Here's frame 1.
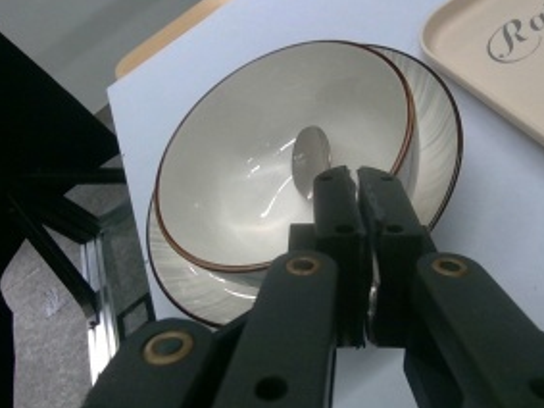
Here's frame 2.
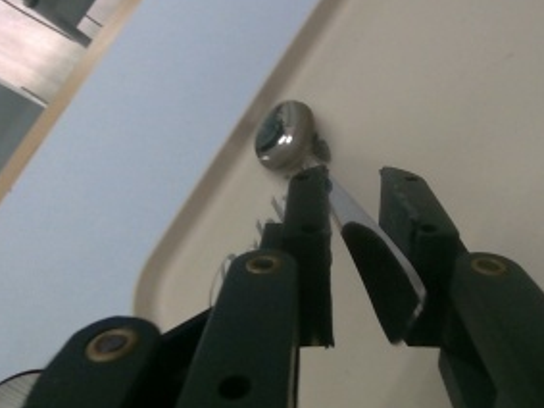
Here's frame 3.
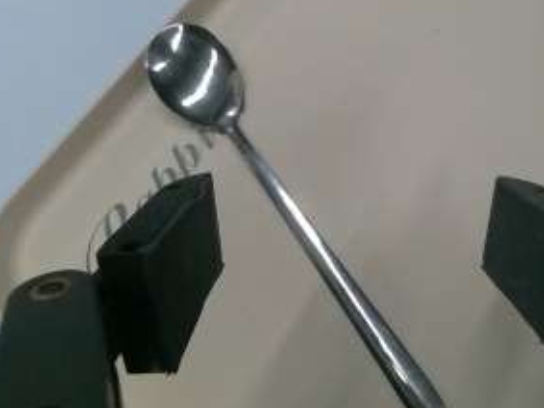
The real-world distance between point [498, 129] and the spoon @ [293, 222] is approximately 8.2 cm.
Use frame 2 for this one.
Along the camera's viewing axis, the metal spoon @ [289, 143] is 19.5 cm out.
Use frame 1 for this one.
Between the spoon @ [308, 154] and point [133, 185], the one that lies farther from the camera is point [133, 185].
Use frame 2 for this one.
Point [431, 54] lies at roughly 18.5 cm from the camera.
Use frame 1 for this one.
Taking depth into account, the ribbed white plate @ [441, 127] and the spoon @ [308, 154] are 6.6 cm apart.
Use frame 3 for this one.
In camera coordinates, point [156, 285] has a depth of 7.9 cm.
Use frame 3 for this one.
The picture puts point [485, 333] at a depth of 12.1 cm.
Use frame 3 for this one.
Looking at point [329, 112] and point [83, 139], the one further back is point [83, 139].
